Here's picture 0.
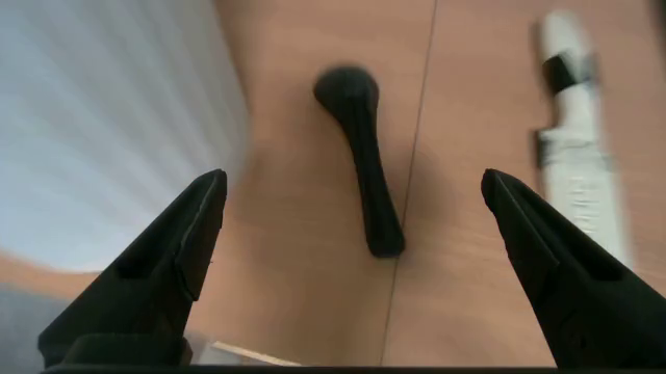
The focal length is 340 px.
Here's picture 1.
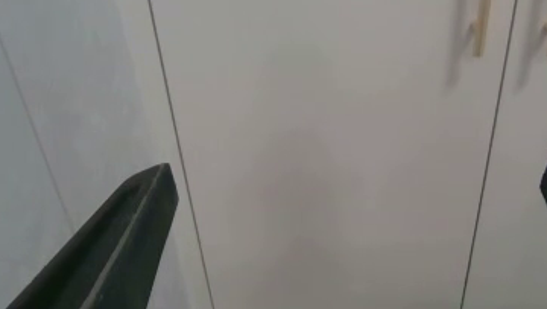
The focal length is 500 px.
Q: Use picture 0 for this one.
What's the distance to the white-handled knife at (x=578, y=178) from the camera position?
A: 19.9 centimetres
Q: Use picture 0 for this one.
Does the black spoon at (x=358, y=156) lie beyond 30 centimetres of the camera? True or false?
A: False
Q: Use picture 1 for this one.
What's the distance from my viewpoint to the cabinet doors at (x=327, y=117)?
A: 60.8 centimetres
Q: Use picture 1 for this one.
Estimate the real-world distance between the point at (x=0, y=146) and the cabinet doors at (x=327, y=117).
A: 34.5 centimetres
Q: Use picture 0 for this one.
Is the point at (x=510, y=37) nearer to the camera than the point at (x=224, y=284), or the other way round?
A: The point at (x=224, y=284)
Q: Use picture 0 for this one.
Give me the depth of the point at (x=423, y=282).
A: 17.7 centimetres
